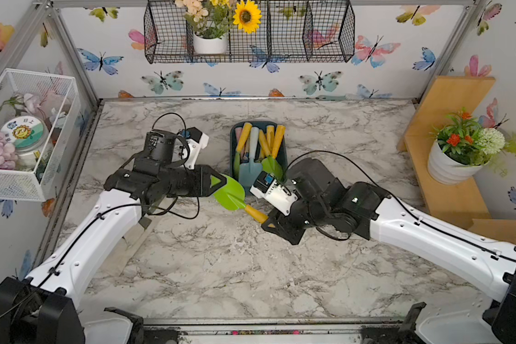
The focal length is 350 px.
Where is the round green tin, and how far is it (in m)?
(26, 133), 0.666 m
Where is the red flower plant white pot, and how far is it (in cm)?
(458, 150), 83.2 cm
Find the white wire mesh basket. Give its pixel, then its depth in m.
(18, 142), 0.654 m
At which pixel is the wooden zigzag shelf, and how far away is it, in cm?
(431, 98), 91.9 cm
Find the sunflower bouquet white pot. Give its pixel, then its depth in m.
(212, 13), 0.878 m
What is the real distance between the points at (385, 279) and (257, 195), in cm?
42.4
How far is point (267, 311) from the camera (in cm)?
80.6
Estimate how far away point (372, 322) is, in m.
0.808
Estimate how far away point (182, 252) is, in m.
0.896
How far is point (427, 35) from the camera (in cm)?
105.4
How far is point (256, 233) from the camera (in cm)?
92.3
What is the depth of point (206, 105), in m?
1.225
